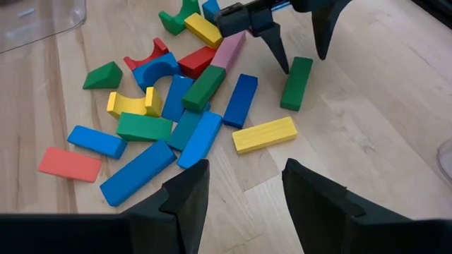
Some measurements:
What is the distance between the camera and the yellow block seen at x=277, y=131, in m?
Approximately 0.263 meters
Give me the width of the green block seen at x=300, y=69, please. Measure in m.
Approximately 0.024 meters
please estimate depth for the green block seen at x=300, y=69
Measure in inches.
Approximately 11.6 inches
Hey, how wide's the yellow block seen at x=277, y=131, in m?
Approximately 0.026 meters
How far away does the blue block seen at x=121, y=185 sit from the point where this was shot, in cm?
Approximately 25.9 centimeters
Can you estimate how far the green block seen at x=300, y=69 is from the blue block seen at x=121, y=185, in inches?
Approximately 10.2 inches
